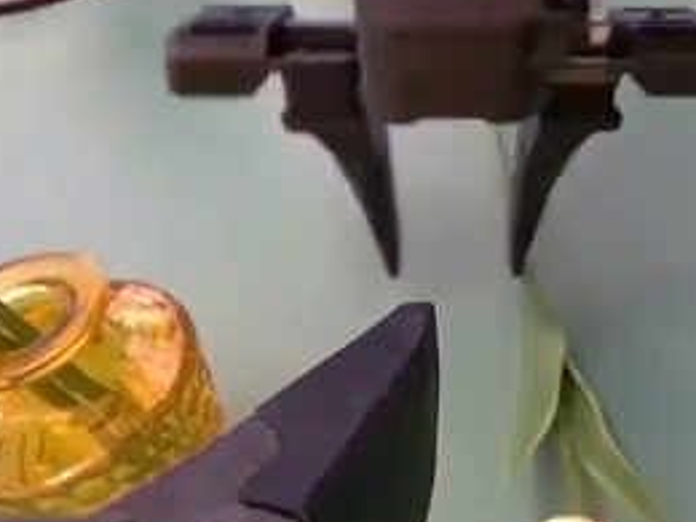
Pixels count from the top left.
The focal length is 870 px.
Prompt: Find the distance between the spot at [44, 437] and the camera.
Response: Around 23.9 centimeters.

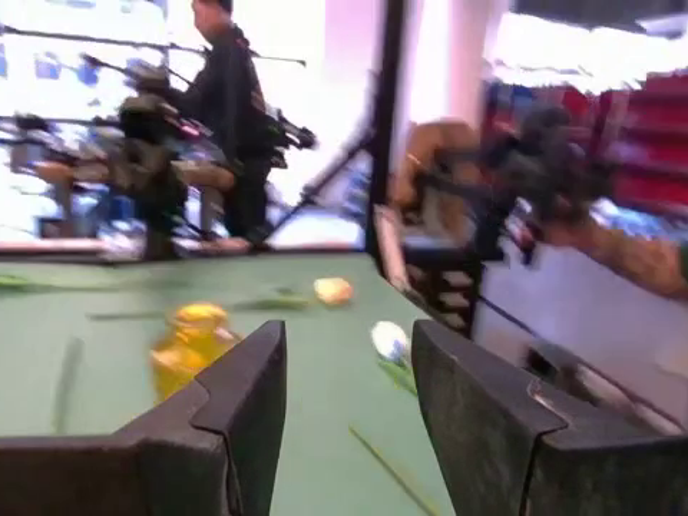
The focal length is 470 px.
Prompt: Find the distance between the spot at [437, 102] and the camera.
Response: Around 405.2 centimeters.

